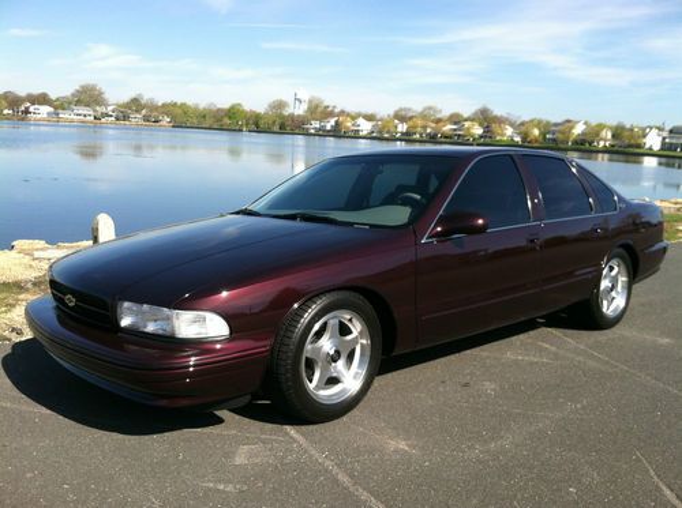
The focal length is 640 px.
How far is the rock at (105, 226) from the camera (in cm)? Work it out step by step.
Endpoints: (102, 212), (102, 242)
Physical span ≈ 33.6 cm
Span in the image = 242 - 212 = 30 px
Distance = focal length · physical span / span in the image = 640 · 33.6 / 30 = 716.8 cm
